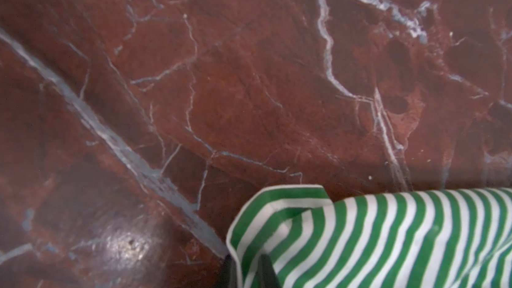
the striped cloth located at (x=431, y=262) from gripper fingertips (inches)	4
